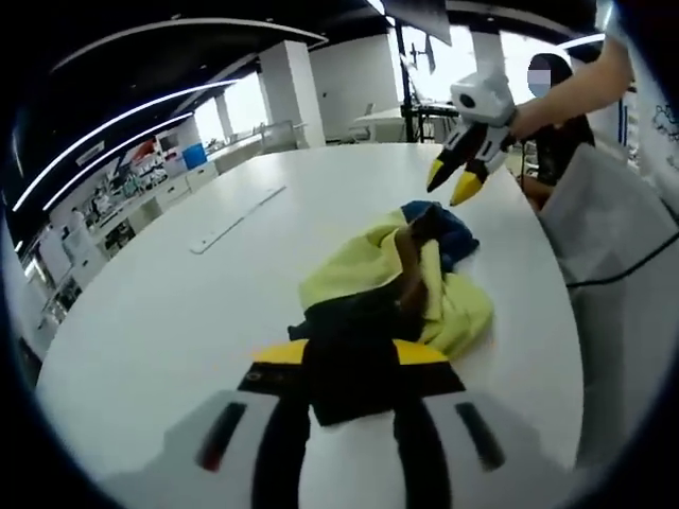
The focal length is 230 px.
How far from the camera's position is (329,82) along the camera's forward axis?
12.890ft

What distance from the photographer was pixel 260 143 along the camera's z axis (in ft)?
8.752

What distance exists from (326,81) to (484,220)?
17.169 ft

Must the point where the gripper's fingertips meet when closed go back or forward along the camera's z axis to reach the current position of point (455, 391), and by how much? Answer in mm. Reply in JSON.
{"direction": "back", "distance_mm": 58}

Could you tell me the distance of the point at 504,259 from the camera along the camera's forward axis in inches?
9.09

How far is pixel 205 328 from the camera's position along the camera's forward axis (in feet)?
0.722

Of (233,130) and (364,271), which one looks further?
(233,130)

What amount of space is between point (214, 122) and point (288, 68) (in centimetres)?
316.3

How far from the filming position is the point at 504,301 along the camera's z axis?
18.5cm

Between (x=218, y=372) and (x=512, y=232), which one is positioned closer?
(x=218, y=372)

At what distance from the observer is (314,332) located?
0.150m

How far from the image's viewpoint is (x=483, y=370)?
0.139 metres

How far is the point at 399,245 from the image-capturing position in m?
0.196

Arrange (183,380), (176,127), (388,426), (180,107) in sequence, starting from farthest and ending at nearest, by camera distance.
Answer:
(176,127), (180,107), (183,380), (388,426)

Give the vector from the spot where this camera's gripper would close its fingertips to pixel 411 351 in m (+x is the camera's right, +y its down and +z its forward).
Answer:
(0.034, 0.000, -0.024)

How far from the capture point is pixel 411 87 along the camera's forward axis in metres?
0.796

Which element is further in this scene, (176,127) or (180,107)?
(176,127)

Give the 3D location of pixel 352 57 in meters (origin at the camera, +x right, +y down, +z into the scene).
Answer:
(0.094, -4.101, 3.455)

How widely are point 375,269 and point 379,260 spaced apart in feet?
0.041

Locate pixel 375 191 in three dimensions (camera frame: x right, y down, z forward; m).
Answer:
(0.053, -0.118, 0.436)

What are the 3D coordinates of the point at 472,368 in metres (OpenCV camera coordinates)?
(0.102, 0.097, 0.144)

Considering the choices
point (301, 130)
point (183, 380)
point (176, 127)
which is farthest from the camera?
point (176, 127)

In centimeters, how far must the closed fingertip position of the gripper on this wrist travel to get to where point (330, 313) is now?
3.1

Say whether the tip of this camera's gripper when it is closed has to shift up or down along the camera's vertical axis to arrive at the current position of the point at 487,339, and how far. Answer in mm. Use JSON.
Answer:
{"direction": "down", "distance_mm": 30}

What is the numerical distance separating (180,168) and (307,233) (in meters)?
2.690

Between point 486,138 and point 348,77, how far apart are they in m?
5.033

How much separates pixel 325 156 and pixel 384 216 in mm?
596
